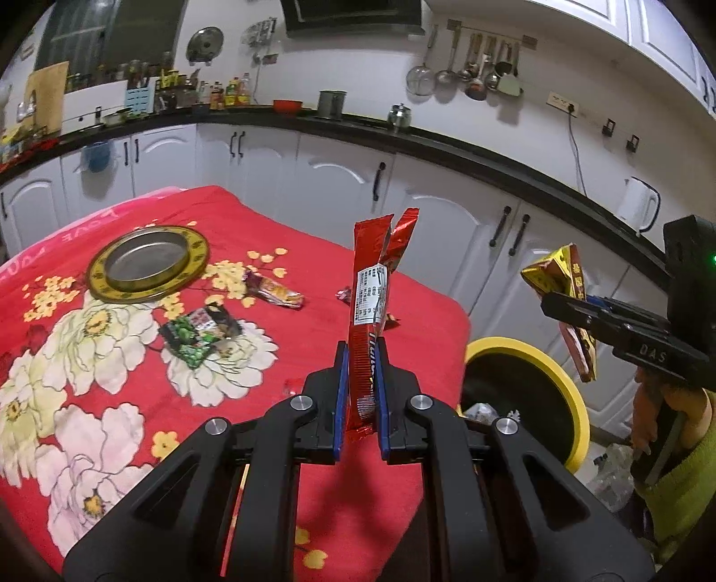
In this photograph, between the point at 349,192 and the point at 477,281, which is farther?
the point at 349,192

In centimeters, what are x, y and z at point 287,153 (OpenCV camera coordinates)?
(-27.2, -50.9, 96.0)

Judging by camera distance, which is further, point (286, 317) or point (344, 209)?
point (344, 209)

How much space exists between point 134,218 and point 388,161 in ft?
2.275

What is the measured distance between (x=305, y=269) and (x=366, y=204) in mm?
577

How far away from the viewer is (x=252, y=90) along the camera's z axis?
1467 mm

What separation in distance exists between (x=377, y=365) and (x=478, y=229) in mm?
729

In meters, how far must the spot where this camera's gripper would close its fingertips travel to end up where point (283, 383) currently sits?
0.126

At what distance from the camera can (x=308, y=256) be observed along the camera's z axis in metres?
0.391

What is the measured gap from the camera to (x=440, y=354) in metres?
0.292

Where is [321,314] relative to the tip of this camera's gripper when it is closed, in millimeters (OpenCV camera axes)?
(-41, -1, 177)

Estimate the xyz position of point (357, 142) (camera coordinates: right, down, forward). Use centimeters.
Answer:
(0.0, -45.2, 79.1)

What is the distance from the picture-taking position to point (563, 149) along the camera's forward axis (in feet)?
2.768

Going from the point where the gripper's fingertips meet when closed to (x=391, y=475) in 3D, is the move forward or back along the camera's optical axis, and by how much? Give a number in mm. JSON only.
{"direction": "forward", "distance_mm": 44}

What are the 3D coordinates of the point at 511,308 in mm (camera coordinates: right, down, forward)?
(473, 73, 753)

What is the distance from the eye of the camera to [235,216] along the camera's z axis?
45.0cm

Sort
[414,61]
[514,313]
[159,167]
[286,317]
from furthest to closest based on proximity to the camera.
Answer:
[159,167]
[414,61]
[514,313]
[286,317]

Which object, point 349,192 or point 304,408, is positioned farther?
point 349,192

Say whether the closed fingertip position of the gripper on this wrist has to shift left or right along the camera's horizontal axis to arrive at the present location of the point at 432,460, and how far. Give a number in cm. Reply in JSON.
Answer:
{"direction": "right", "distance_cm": 1.9}

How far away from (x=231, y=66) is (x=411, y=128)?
1.574 meters

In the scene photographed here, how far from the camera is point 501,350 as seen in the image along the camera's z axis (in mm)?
410

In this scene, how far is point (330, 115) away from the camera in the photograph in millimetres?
1111

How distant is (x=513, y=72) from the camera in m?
0.760

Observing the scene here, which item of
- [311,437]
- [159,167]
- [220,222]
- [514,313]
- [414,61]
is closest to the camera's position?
[311,437]

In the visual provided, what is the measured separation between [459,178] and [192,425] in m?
0.776

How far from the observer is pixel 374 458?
0.602 ft

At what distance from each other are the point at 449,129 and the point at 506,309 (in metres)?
0.874
